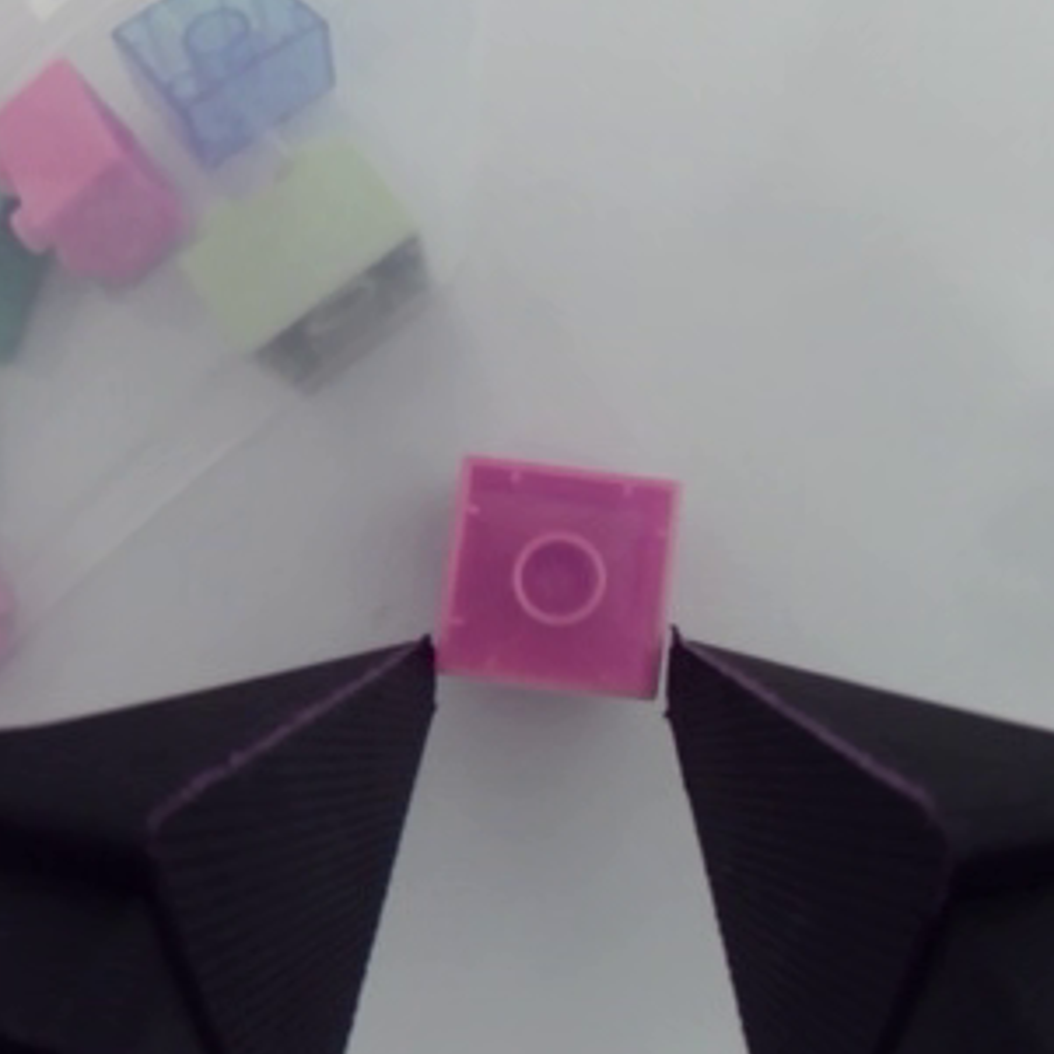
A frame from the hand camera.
If the magenta brick seen at (572,583) is tapped gently on its right side as the camera sees it, so it shifts a bit, are the pink brick seen at (85,166) and the magenta brick seen at (572,583) further apart or closer together afterwards?
Answer: closer together
Suppose the pink brick seen at (85,166) gets bumped rightward in the photo. Does that move it toward the centre?
Answer: yes
